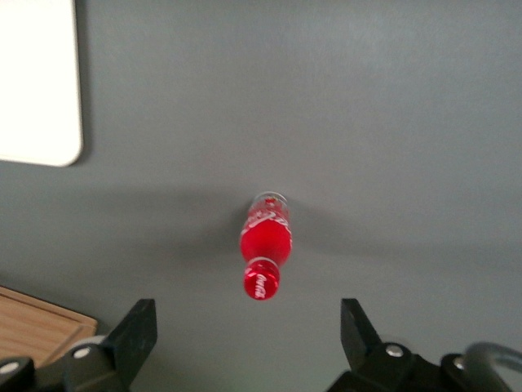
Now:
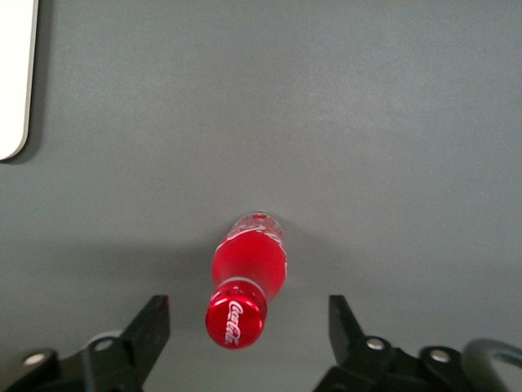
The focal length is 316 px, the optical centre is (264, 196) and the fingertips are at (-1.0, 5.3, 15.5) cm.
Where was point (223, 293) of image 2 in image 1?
[252, 269]
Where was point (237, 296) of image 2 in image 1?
[261, 271]
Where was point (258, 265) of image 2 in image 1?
[272, 247]
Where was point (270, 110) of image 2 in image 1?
[273, 110]
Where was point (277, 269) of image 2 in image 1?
[285, 246]
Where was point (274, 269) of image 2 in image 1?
[283, 246]
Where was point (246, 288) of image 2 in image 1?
[266, 265]
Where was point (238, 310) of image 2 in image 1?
[263, 279]
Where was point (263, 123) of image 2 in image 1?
[267, 121]
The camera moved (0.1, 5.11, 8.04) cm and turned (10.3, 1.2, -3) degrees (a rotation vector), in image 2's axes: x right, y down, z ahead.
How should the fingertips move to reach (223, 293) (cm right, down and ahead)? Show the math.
Same point in image 1: (252, 269)
Lens distortion: small
With the camera's turn undone = (252, 269) rotated by (-10.3, -1.2, 3) degrees = (239, 331)
Parallax in y = 331 - 293 = 38 px
Pixels from centre = 331 - 196 = 135 px
Depth = (focal length × move down - pixels from centre × move ahead) / parallax = (316 × 5.11 - 135 × 8.04) / 38 = (1614.76 - 1085.4) / 38 = 529.36 / 38 = 13.9 cm
Right of the camera = (x - centre x) × depth / focal length = (223 - 264) × 13.9 / 316 = -1.8 cm
Down from the camera = (y - centre y) × depth / focal length = (293 - 196) × 13.9 / 316 = 4.3 cm
Offset = (right, down, depth) - fingertips = (-1.8, 4.3, 13.9) - (-1.0, 5.3, 15.5) = (-0.8, -1.0, -1.6) cm
If I closed now, would that point be between the fingertips? maybe
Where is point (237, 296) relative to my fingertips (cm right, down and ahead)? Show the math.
Same point in image 1: (261, 271)
Lens distortion: small
With the camera's turn undone = (261, 271) rotated by (-10.3, -1.2, 3) degrees = (248, 334)
Parallax in y = 334 - 296 = 38 px
Pixels from centre = 334 - 196 = 138 px
Depth = (focal length × move down - pixels from centre × move ahead) / parallax = (316 × 5.11 - 138 × 8.04) / 38 = (1614.76 - 1109.52) / 38 = 505.24 / 38 = 13.3 cm
Right of the camera = (x - centre x) × depth / focal length = (237 - 264) × 13.3 / 316 = -1.1 cm
Down from the camera = (y - centre y) × depth / focal length = (296 - 196) × 13.3 / 316 = 4.2 cm
Offset = (right, down, depth) - fingertips = (-1.1, 4.2, 13.3) - (-1.0, 5.3, 15.5) = (-0.1, -1.1, -2.2) cm
If I closed now, would that point be between the fingertips? maybe
